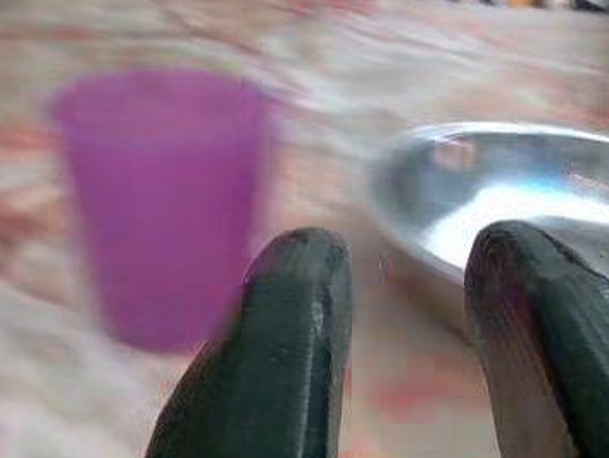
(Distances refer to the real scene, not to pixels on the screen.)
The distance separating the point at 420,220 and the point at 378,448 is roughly 110 millimetres.
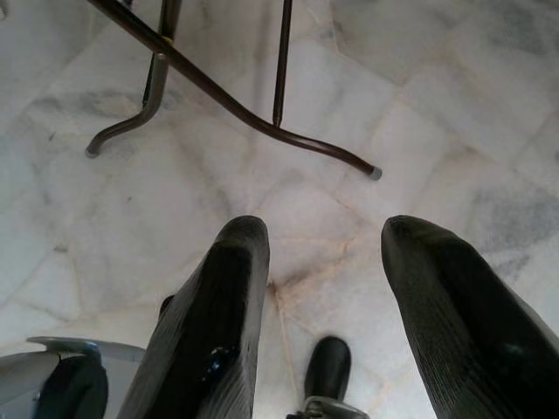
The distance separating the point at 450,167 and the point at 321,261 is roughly 333 millimetres.
